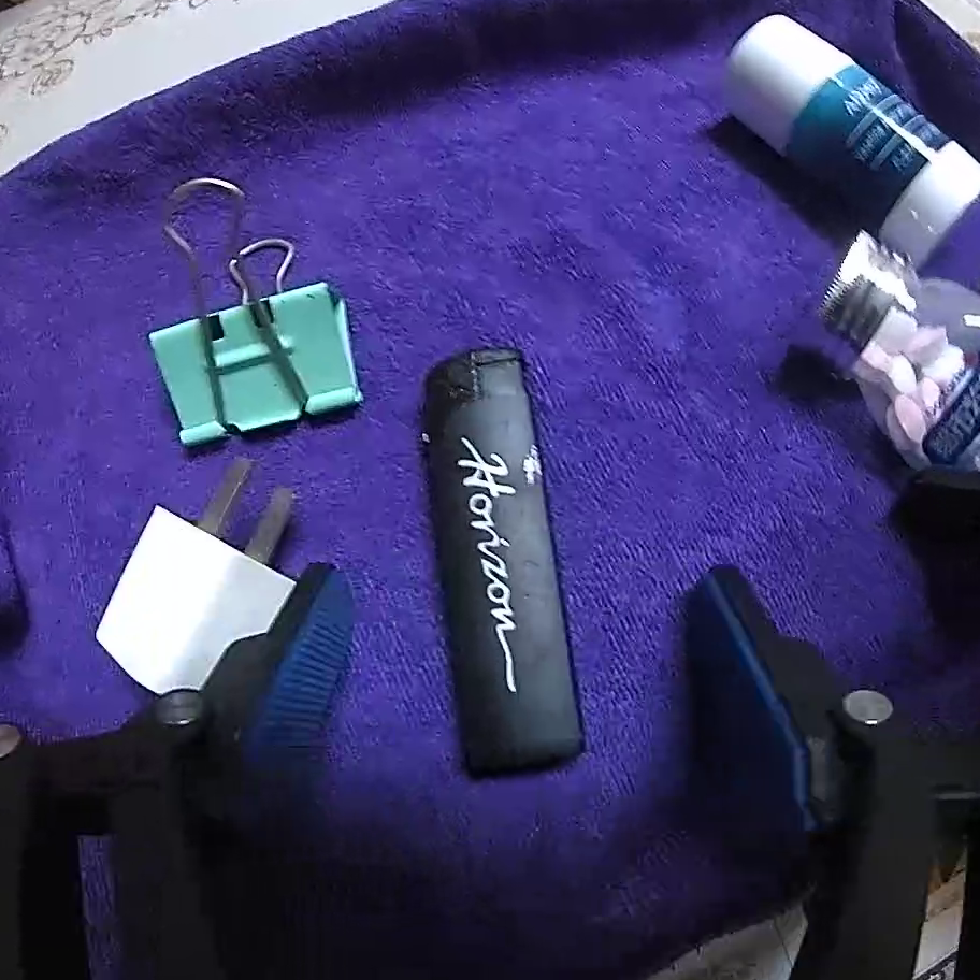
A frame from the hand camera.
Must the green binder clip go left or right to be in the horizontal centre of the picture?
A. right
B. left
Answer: A
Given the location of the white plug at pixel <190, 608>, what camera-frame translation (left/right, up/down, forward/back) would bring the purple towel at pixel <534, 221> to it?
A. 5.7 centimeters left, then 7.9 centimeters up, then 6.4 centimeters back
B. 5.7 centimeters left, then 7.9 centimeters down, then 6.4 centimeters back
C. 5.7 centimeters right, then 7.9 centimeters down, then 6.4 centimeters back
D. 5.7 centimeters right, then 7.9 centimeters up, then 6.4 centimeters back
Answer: B
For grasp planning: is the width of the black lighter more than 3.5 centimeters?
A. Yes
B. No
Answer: B
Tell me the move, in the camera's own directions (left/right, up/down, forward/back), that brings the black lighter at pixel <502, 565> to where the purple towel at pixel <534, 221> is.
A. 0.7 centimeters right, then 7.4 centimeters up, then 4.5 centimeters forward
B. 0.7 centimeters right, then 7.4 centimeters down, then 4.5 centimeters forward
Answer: A
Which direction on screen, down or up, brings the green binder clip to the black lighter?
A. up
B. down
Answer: B
